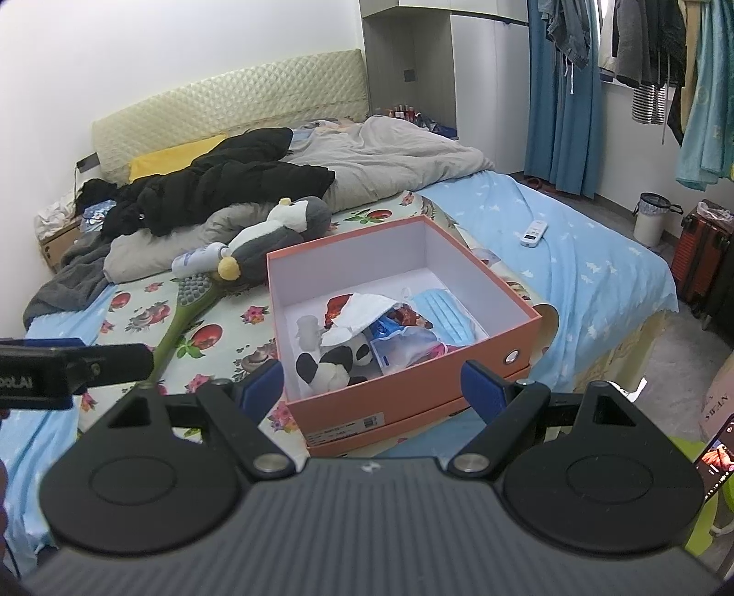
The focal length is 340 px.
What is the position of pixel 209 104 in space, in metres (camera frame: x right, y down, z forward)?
(-0.992, -1.094, 1.704)

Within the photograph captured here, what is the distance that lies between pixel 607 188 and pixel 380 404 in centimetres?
252.5

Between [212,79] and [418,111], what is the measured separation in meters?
1.443

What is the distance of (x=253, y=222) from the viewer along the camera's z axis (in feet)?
2.884

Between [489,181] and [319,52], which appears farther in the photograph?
[319,52]

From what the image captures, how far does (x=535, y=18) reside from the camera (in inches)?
65.72

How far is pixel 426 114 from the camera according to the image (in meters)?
2.216

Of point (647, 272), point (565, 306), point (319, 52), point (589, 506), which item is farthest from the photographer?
point (319, 52)

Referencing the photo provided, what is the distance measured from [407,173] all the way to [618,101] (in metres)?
1.860

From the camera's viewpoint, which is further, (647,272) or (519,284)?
(647,272)

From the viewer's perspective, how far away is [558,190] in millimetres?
2290

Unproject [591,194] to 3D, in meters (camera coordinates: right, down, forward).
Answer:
(1.623, -0.658, 2.087)

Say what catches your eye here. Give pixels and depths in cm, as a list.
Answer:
- open orange box (413, 404): 37.4 cm
- panda plush (335, 362): 45.1 cm
- blue face mask (441, 312): 53.2 cm
- remote (535, 234): 75.0 cm

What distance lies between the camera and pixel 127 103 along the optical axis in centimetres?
150.2

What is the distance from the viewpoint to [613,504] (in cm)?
3.7

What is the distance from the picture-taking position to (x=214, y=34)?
5.022 ft

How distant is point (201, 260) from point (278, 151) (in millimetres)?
623

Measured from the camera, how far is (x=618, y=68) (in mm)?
712
